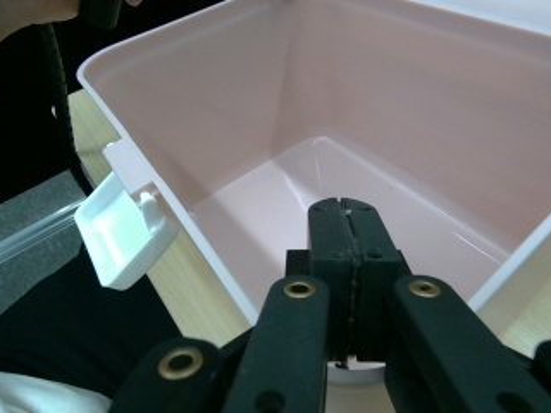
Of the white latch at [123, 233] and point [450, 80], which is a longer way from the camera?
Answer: point [450, 80]
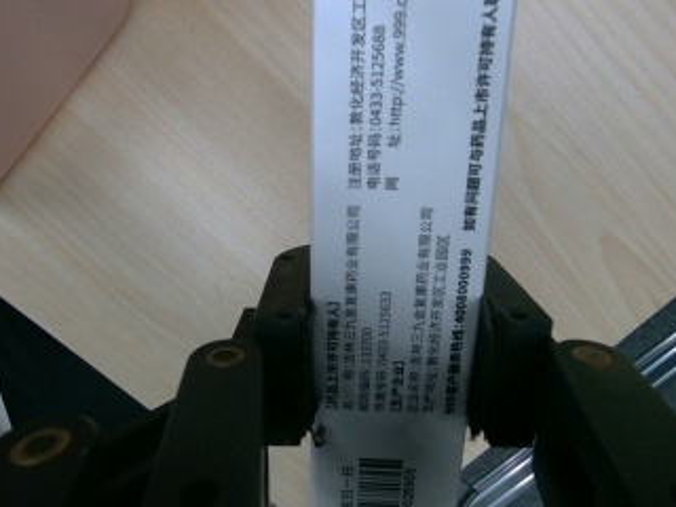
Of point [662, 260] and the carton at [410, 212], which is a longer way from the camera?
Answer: point [662, 260]
